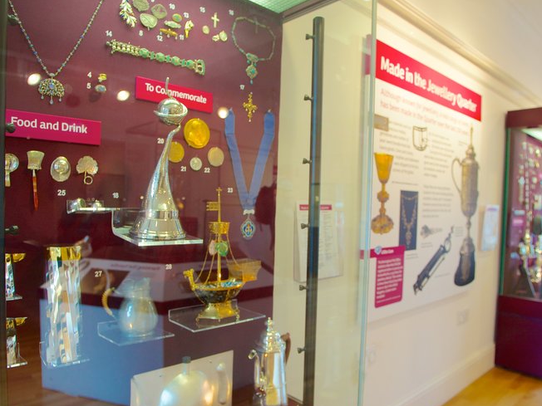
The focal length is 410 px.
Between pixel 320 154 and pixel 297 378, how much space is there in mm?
806

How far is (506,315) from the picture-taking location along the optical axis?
136 inches

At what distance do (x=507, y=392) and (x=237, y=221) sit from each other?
2874mm

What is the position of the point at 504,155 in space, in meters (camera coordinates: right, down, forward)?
(2.07, -0.42, 3.50)

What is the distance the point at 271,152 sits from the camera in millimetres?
1438

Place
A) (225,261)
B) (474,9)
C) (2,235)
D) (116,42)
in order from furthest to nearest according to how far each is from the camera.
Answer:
(474,9)
(225,261)
(116,42)
(2,235)

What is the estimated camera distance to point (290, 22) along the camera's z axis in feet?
4.71

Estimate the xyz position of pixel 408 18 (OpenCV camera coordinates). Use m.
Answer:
(0.78, -1.04, 2.26)

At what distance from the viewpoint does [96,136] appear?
3.50 ft

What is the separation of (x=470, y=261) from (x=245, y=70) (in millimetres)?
2469

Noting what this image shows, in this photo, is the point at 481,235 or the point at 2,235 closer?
the point at 2,235

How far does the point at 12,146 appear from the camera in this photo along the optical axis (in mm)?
953

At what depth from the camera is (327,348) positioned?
153cm

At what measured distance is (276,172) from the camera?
1.46 metres

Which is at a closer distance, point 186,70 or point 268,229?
point 186,70

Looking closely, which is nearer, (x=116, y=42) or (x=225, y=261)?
(x=116, y=42)

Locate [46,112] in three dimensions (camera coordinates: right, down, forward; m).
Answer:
(-0.53, -0.21, 0.99)

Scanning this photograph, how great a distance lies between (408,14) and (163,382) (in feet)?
7.07

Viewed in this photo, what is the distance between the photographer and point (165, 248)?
1207 millimetres

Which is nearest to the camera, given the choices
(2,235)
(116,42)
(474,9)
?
(2,235)

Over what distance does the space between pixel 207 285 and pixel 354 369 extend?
68 cm

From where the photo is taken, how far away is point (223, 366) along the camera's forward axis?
1.33 metres

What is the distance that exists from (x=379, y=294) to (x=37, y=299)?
1651 mm
